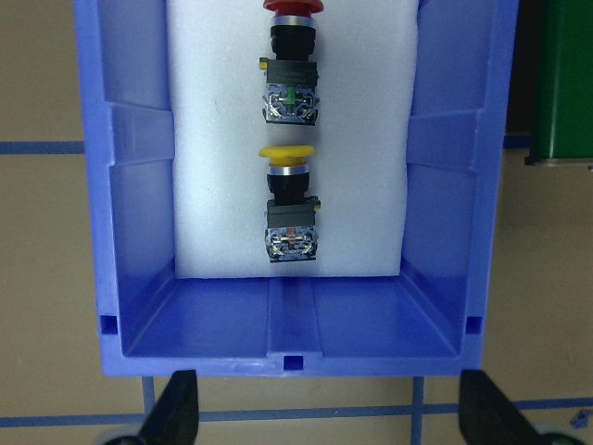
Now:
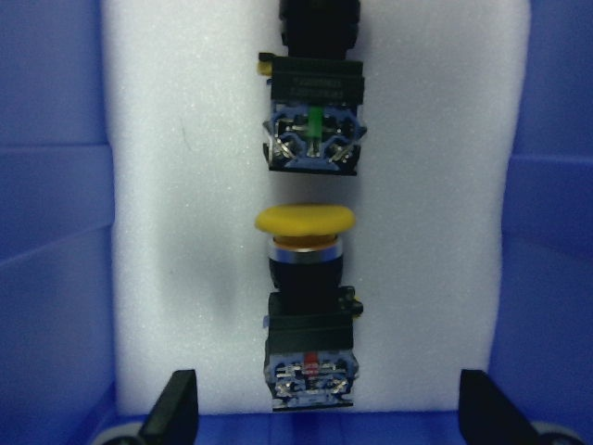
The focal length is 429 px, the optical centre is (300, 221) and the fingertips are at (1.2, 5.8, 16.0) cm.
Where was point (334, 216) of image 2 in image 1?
[303, 148]
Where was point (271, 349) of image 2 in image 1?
[268, 226]
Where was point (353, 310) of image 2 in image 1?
[314, 203]
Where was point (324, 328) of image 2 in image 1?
[298, 213]
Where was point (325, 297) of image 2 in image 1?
[299, 197]
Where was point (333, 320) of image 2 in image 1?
[303, 208]
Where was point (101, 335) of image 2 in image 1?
[166, 227]
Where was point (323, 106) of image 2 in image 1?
[295, 86]
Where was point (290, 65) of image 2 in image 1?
[277, 64]
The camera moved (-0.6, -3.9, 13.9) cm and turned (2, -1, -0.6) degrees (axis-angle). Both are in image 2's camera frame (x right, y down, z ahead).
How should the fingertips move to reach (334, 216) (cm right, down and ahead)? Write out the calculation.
Match in image 1: (303, 148)
Lens distortion: small
Corrected for the turn = (303, 148) rotated by (-2, 1, 0.6) degrees = (311, 163)
Disparity in y = 163 − 216 = -53 px
Pixels from centre = 163 − 221 = -58 px
Depth = (focal length × move down − pixels from centre × move ahead) / disparity = (429 × (-3.9) − (-58) × 13.9) / (-53) = (-1673.1 − (-806.2)) / (-53) = -866.9 / (-53) = 16.4 cm
Right of the camera = (x − centre x) × depth / focal length = (334 − 300) × 16.4 / 429 = 1.3 cm
Down from the camera = (y − centre y) × depth / focal length = (216 − 221) × 16.4 / 429 = -0.2 cm
From the fingertips = (right, down, depth) − fingertips = (1.3, -0.2, 16.4) − (1.2, 5.8, 16.0) = (0.1, -6.0, 0.4) cm
Between the fingers? no
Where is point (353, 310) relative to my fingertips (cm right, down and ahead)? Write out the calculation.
Match in image 1: (314, 203)
Lens distortion: small
Corrected for the turn = (314, 203) rotated by (-2, 1, 0.6) degrees = (322, 218)
Disparity in y = 218 − 310 = -92 px
Pixels from centre = 218 − 221 = -3 px
Depth = (focal length × move down − pixels from centre × move ahead) / disparity = (429 × (-3.9) − (-3) × 13.9) / (-92) = (-1673.1 − (-41.7)) / (-92) = -1631.4 / (-92) = 17.7 cm
Right of the camera = (x − centre x) × depth / focal length = (353 − 300) × 17.7 / 429 = 2.2 cm
Down from the camera = (y − centre y) × depth / focal length = (310 − 221) × 17.7 / 429 = 3.7 cm
From the fingertips = (right, down, depth) − fingertips = (2.2, 3.7, 17.7) − (1.2, 5.8, 16.0) = (1.0, -2.1, 1.7) cm
Between the fingers? no
